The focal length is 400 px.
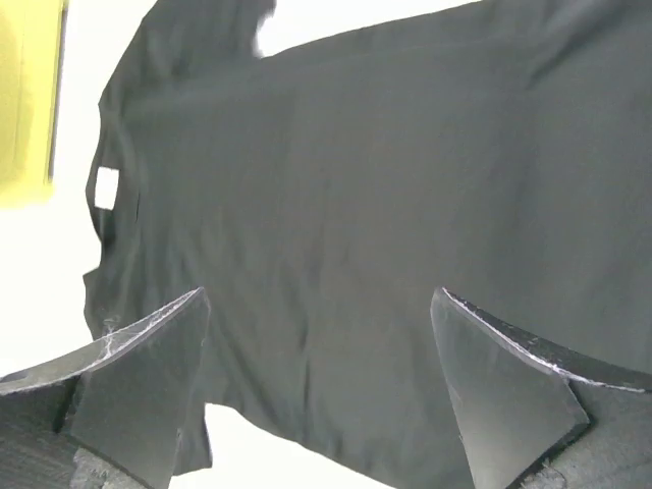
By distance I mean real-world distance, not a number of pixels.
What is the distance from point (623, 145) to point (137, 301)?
489 millimetres

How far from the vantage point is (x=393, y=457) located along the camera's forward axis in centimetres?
34.1

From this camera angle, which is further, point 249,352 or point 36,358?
point 36,358

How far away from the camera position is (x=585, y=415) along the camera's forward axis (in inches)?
2.49

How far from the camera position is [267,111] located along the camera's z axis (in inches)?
15.43

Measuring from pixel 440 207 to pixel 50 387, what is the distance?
0.981ft

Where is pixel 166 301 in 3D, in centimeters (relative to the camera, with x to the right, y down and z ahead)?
(-17.7, 6.2, 44.7)

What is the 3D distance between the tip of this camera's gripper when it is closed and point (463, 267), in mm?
203

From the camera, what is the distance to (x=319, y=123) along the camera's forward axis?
369 mm

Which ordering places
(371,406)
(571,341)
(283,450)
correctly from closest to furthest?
(571,341)
(371,406)
(283,450)

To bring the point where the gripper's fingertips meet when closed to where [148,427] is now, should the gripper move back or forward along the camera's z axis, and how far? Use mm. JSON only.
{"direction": "back", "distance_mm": 49}

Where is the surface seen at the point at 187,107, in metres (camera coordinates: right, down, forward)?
(-0.149, -0.151, 0.433)

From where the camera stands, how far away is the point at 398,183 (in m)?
0.34

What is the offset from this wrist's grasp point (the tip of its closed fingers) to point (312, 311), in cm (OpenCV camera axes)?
(-0.9, 4.1, 22.4)

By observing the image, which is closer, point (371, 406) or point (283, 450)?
point (371, 406)

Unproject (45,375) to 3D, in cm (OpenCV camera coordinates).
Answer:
(-5.3, 2.5, 7.5)

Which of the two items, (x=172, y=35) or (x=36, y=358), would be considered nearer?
(x=172, y=35)

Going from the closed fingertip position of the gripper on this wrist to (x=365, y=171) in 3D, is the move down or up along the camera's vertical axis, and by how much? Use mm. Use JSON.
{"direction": "up", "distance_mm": 86}

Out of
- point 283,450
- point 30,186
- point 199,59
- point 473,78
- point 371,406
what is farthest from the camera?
point 30,186

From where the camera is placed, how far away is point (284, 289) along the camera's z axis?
1.261ft

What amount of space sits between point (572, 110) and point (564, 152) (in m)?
0.03

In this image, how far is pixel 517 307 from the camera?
0.990 feet

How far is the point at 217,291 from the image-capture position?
1.370 feet

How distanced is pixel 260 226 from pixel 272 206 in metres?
0.02

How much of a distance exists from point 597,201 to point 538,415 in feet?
0.86

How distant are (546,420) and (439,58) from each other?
31.6 cm

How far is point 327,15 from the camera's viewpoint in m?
0.36
